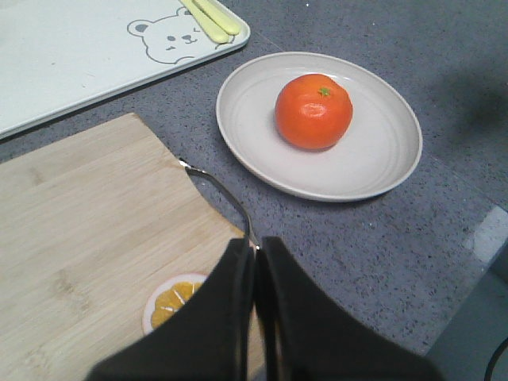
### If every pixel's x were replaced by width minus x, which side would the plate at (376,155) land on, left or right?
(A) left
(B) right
(A)

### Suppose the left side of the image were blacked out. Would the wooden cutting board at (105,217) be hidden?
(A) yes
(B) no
(A)

